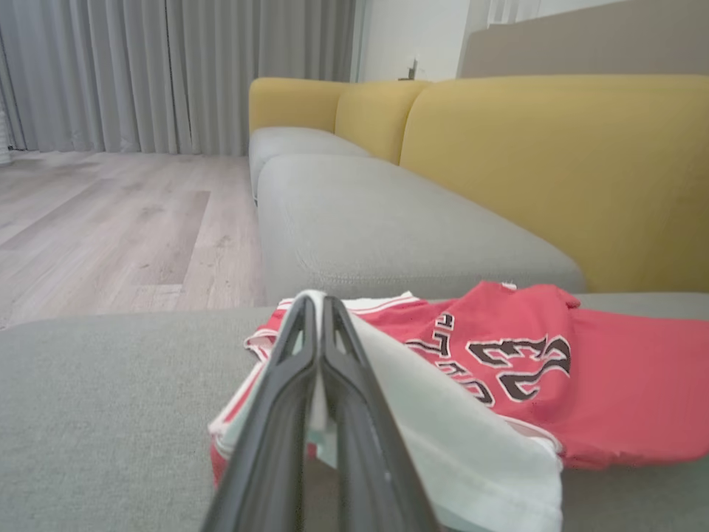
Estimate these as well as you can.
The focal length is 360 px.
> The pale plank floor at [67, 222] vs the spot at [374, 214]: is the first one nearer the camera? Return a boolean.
False
